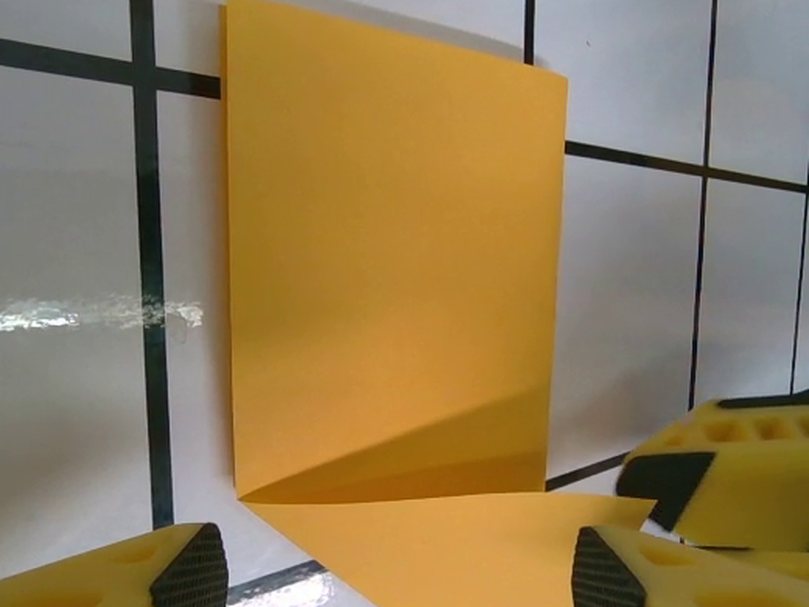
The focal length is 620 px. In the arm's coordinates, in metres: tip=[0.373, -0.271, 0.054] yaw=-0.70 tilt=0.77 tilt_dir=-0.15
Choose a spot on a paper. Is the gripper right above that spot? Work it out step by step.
Paper: pixel (395, 161)
Where the gripper would land: (268, 481)
Gap right in the picture ≈ 0.031 m
Gap up in the picture ≈ 0.068 m
Picture right, in the arm's axes = (cos(yaw), sin(yaw)) = (cos(-0.70), sin(-0.70)) = (0.765, -0.644)
Picture up, in the arm's axes = (-sin(yaw), cos(yaw)) = (0.644, 0.765)
Move = gap right × picture right + gap up × picture up = 0.031 × (0.765, -0.644) + 0.068 × (0.644, 0.765) = (0.068, 0.032) m
New position = tip + move = (0.373, -0.271) + (0.068, 0.032) = (0.441, -0.239) m
Length of the move = √(0.068² + 0.032²) = 0.075 m
Lined up (within 0.02 m)? 0.075 ≥ 0.02, so no
